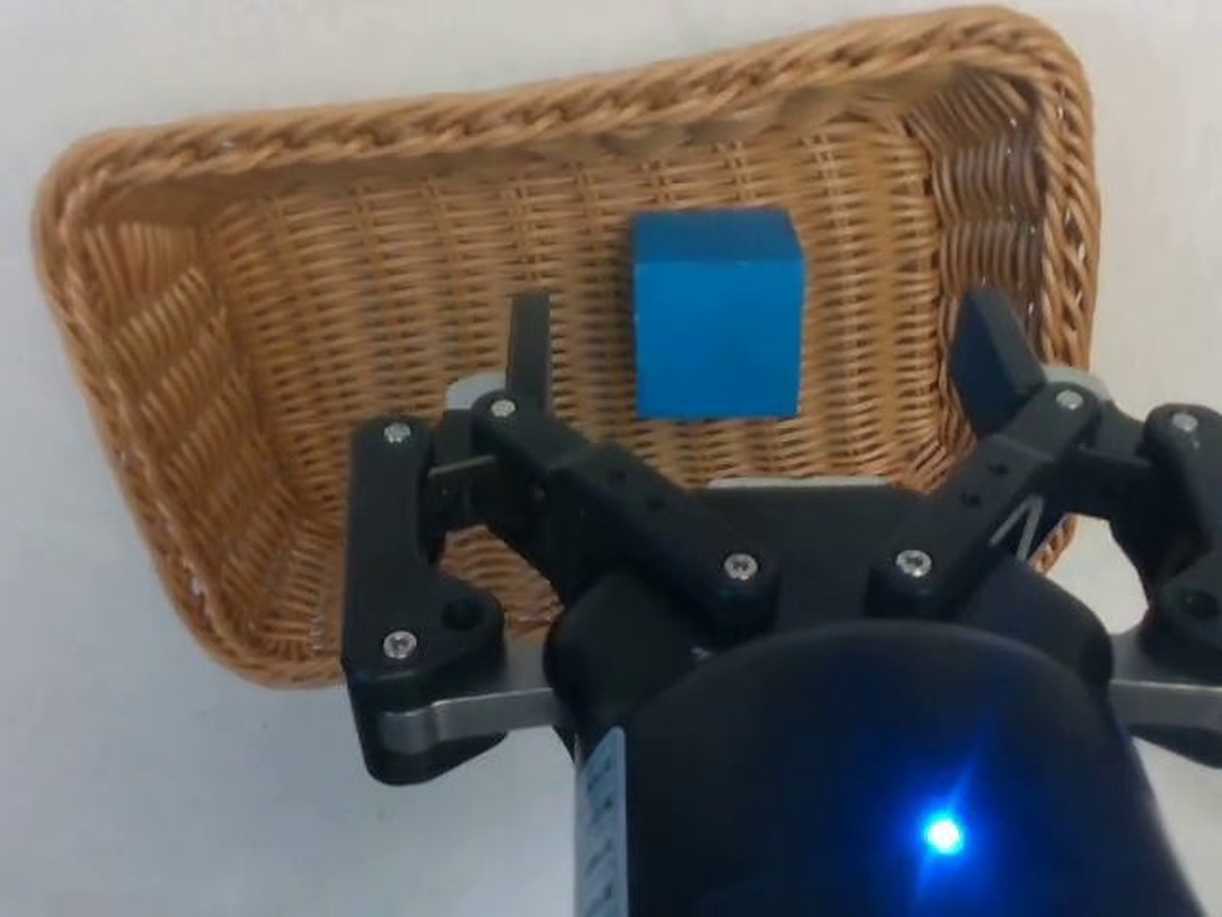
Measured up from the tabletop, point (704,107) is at six centimetres.
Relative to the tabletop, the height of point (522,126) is six centimetres.
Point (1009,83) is five centimetres above the tabletop.
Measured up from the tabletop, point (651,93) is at six centimetres.
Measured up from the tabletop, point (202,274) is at two centimetres.
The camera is thirty-eight centimetres above the tabletop.
